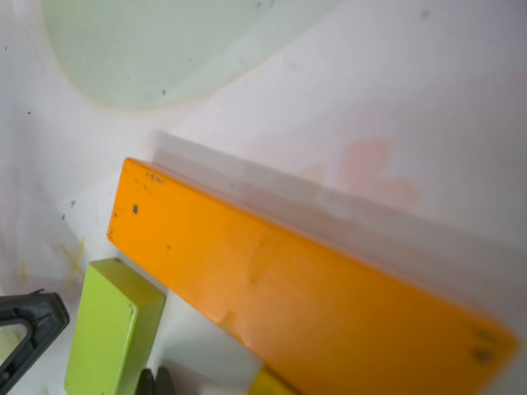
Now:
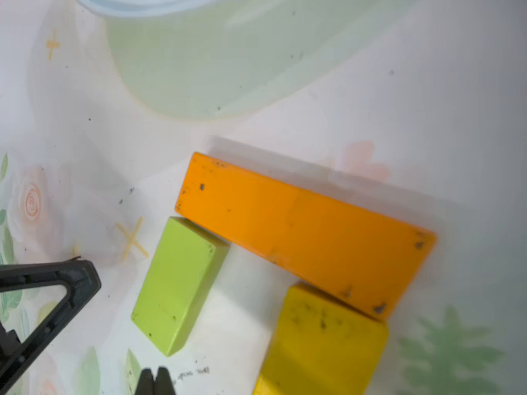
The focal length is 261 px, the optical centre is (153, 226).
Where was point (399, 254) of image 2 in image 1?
[440, 361]
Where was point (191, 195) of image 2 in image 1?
[123, 219]
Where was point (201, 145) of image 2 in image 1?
[143, 145]
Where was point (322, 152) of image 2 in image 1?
[306, 157]
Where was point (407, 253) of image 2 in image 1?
[458, 363]
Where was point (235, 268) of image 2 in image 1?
[190, 320]
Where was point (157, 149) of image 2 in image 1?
[97, 150]
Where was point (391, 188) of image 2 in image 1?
[422, 223]
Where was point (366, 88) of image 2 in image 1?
[380, 46]
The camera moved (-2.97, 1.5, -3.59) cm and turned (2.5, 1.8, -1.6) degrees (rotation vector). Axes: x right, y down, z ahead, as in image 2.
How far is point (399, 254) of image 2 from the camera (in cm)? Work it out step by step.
Match in image 1: (440, 361)
Lens distortion: small, but non-square pixels can throw off triangulation
Estimated depth ≈ 7.7 cm
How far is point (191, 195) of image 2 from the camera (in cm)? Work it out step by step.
Match in image 1: (123, 219)
Lens distortion: small
With the camera's turn undone = (123, 219) rotated by (-2.5, -1.8, 1.6) degrees = (115, 229)
Disparity in x = 115 - 191 = -76 px
Pixels from centre = 115 - 153 = -38 px
Depth = (focal length · move right - pixels from centre · move ahead) / disparity = (261 · (-2.97) - (-38) · (-3.59)) / (-76) = (-775.17 - 136.42) / (-76) = -911.59 / (-76) = 12.0 cm
